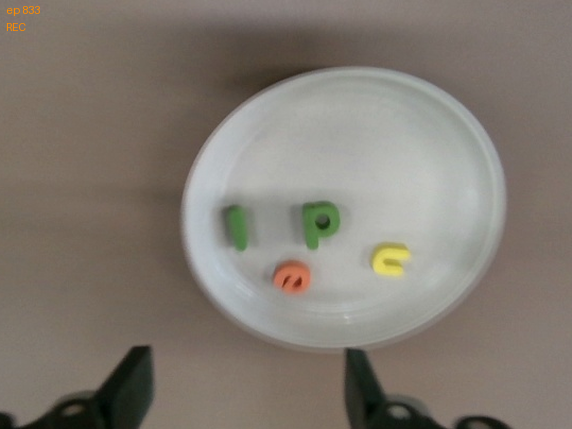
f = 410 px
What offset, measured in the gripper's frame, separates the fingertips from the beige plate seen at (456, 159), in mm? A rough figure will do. right by 123, up by 82, forward by 99
